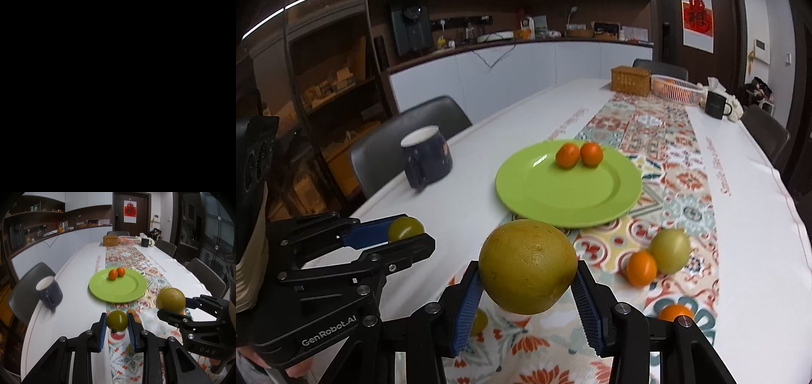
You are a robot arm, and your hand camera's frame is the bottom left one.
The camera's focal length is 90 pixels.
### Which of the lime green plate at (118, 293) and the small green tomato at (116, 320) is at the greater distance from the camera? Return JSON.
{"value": "lime green plate"}

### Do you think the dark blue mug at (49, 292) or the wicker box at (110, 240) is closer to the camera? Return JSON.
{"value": "dark blue mug"}

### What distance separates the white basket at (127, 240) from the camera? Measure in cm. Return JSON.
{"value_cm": 87.2}

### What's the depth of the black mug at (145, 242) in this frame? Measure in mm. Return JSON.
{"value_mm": 837}

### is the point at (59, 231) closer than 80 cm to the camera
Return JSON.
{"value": false}

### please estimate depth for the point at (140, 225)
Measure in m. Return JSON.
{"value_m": 1.907}

